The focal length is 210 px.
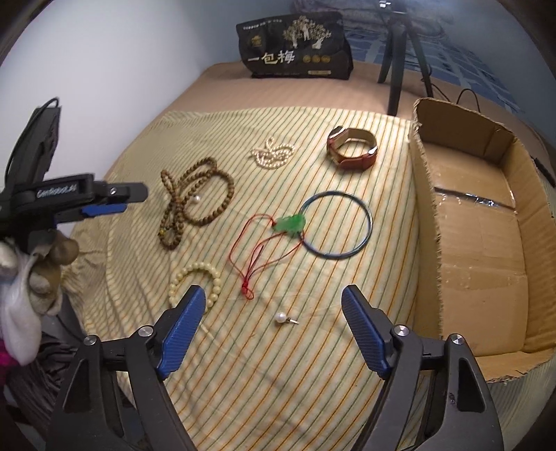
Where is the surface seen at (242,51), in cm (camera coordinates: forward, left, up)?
(33.9, 6.9, 39.0)

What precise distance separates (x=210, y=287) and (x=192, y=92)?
0.52 meters

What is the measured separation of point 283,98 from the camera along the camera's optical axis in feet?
1.04

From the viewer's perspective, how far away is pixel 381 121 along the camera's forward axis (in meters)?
0.23

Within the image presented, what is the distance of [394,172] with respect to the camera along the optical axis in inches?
7.64

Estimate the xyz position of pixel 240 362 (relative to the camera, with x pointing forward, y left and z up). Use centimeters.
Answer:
(15.0, 2.7, -10.8)

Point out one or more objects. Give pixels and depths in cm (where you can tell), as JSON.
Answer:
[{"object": "brown watch", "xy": [353, 147], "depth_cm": 22.5}, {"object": "blue bangle", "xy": [335, 226]}, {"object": "cream bead bracelet", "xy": [196, 283]}, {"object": "pearl earring", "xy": [280, 317], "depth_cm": 15.5}, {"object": "pearl strand", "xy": [273, 153]}, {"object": "tripod", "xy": [400, 52]}]

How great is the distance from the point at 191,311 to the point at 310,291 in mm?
101

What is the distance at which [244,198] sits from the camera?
22.7 centimetres

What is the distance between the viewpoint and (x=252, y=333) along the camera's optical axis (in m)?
0.16

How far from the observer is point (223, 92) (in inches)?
15.51

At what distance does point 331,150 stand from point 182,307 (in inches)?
7.98

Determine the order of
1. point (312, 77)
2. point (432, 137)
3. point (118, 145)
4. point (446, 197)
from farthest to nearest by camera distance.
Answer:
point (118, 145), point (312, 77), point (432, 137), point (446, 197)

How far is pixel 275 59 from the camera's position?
0.33 meters

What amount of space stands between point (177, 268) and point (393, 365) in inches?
8.32

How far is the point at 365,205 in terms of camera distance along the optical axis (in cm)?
18.4

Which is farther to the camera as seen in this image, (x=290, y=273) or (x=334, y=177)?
(x=334, y=177)

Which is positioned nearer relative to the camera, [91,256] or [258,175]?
[258,175]
